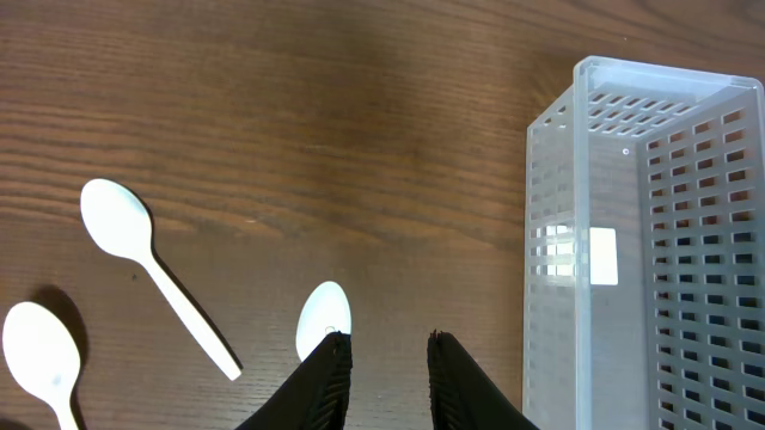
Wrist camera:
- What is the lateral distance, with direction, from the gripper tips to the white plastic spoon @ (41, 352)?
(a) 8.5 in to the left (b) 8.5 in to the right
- (a)
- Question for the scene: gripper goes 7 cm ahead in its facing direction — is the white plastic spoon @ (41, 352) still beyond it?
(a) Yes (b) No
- (a)
